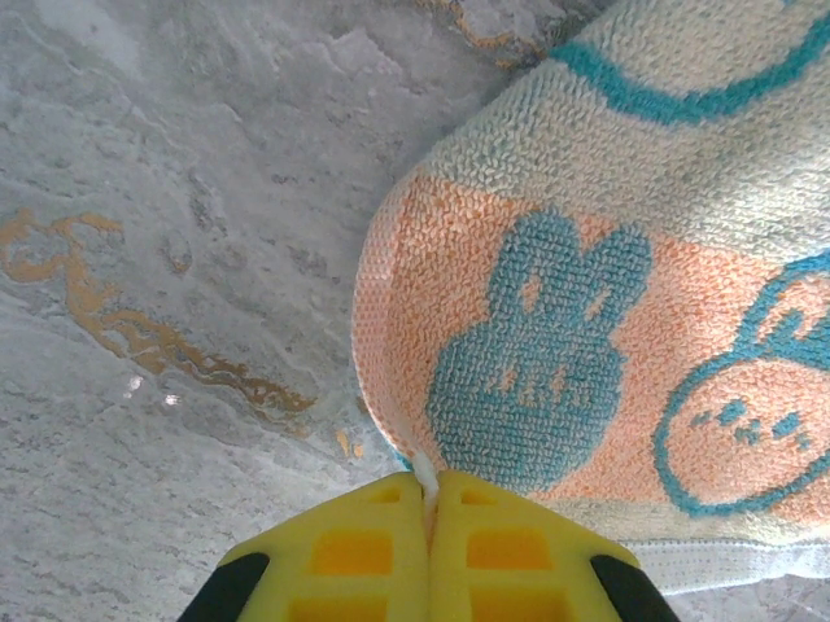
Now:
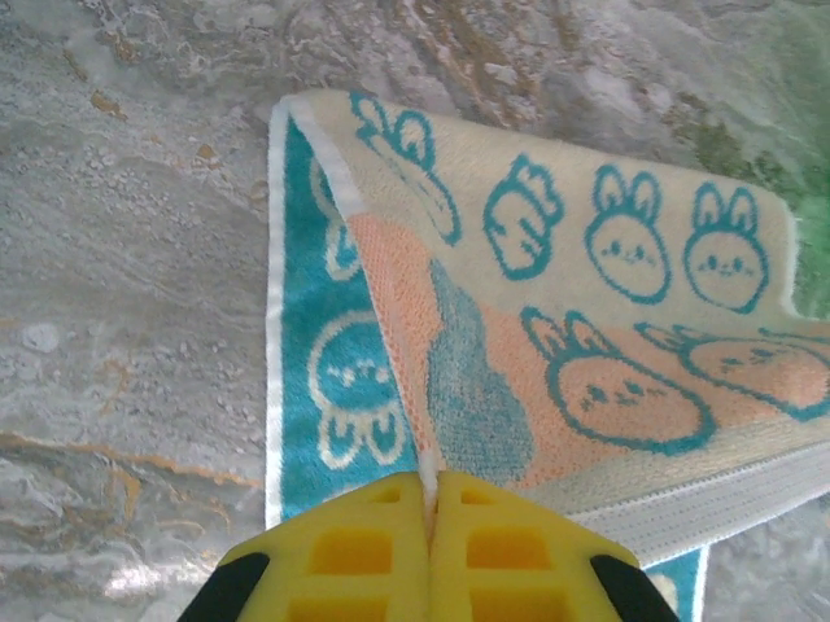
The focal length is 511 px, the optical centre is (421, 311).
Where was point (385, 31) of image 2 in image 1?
out of view
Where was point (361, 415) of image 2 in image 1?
out of view
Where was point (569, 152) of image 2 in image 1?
out of view
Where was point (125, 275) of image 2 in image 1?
out of view
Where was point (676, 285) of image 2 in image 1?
out of view
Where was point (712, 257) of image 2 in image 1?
out of view
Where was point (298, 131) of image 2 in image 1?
out of view
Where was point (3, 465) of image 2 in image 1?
out of view
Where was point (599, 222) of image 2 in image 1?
out of view
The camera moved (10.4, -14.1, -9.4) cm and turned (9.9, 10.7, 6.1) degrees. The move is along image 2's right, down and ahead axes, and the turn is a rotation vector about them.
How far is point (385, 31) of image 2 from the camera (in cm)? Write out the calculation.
In image 1: out of view, so can't triangulate
Estimated depth ≈ 20.4 cm
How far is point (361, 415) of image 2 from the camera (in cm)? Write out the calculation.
In image 1: out of view, so can't triangulate
Estimated depth ≈ 21.9 cm
